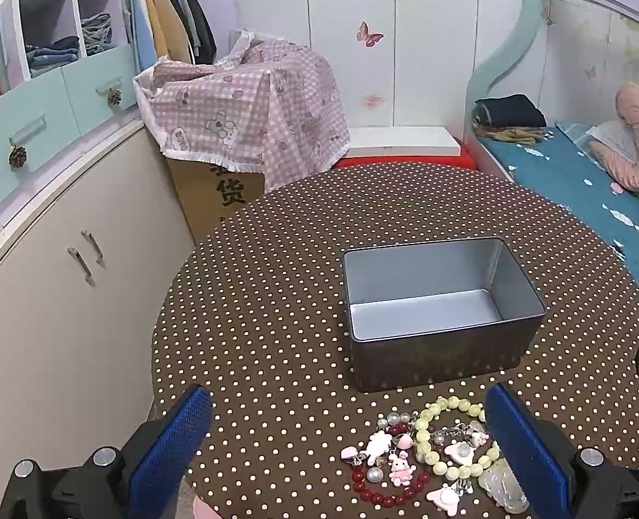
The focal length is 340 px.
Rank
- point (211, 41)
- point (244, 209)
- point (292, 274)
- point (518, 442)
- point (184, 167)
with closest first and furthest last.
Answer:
1. point (518, 442)
2. point (292, 274)
3. point (244, 209)
4. point (184, 167)
5. point (211, 41)

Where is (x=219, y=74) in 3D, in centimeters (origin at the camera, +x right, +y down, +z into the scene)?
(-32.9, -59.3, 93.9)

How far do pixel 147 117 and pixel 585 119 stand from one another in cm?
214.3

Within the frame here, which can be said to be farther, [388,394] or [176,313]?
[176,313]

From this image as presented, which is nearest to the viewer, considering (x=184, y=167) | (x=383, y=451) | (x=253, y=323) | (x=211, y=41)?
(x=383, y=451)

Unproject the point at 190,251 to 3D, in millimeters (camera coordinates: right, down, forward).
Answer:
(-524, -41, 1311)

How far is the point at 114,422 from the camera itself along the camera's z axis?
74.6 cm

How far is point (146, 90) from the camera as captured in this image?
3.035 feet

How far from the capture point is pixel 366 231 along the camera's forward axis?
41.7 cm

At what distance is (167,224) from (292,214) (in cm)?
84.9

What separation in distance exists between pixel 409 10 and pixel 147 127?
1.263 meters

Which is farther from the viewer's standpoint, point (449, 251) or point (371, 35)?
point (371, 35)

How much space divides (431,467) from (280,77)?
104.4 cm

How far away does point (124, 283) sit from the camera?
2.918ft

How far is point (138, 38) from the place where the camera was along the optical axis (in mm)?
909

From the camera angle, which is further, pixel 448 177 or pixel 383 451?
pixel 448 177

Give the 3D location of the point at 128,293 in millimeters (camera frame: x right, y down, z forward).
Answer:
(-577, 88, 903)

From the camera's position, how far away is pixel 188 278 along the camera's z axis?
38.9 centimetres

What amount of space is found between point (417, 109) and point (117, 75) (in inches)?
55.11

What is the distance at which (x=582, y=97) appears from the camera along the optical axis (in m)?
1.317

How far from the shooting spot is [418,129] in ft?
5.341

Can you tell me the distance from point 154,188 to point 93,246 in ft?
1.167

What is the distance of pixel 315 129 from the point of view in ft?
4.123
